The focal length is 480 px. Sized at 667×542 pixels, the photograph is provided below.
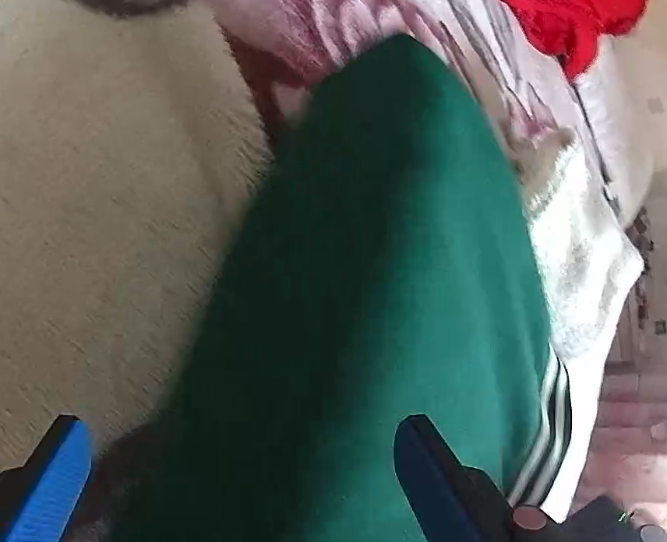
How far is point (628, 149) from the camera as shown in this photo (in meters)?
1.145

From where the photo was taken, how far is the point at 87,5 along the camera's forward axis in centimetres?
17.4

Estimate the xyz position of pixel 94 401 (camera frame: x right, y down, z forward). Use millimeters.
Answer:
(-88, 49, 160)

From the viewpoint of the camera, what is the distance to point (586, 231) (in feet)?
1.663

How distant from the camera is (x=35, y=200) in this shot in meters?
0.151

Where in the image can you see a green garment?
(354,352)

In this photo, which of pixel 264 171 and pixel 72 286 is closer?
pixel 72 286

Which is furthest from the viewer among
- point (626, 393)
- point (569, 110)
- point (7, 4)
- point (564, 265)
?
point (626, 393)

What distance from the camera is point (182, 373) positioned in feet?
0.613

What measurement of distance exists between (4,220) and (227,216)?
0.101 m

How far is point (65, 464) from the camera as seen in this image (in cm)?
8.6

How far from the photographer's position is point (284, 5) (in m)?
0.275

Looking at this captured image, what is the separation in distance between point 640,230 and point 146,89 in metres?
1.627

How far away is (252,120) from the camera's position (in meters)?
0.229

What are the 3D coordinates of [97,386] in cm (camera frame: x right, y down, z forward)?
(-8.8, 4.4, 16.2)

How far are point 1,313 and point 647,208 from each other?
5.774ft

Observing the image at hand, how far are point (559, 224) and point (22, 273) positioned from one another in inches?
18.84
